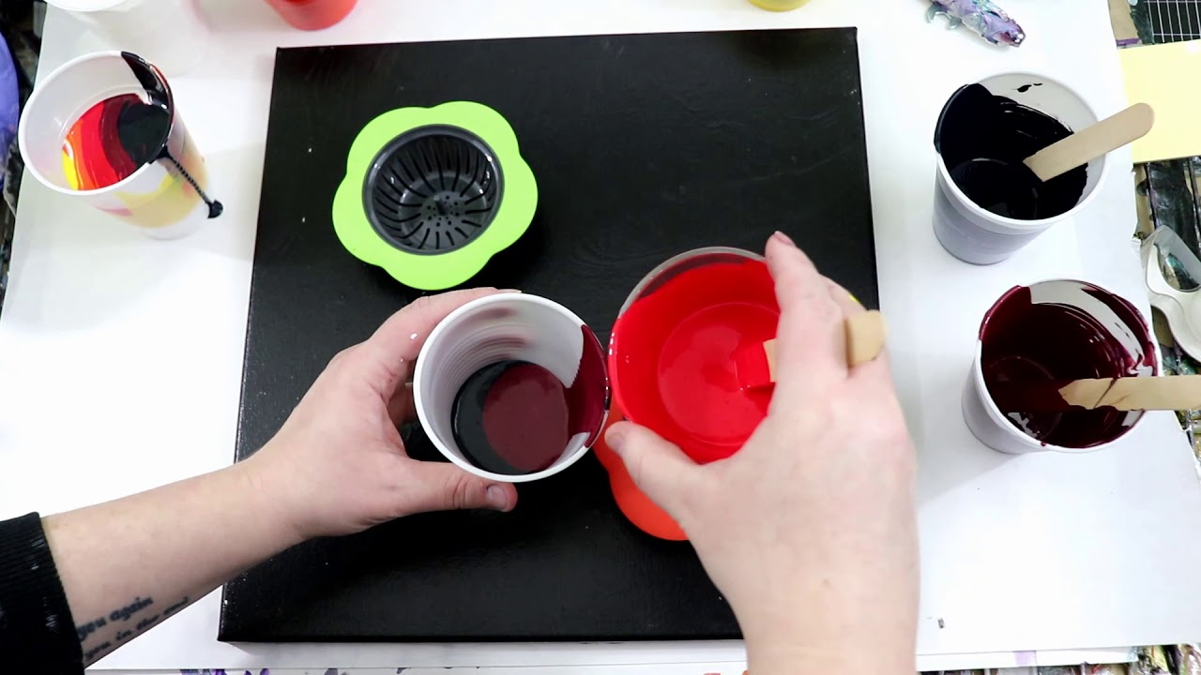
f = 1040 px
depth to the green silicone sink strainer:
53.1 centimetres
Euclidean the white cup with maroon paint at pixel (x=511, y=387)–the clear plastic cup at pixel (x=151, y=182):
20.6 centimetres
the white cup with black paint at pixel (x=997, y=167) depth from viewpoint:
51.3 centimetres
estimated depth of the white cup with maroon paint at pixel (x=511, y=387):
49.9 centimetres
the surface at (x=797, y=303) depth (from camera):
37.7 centimetres
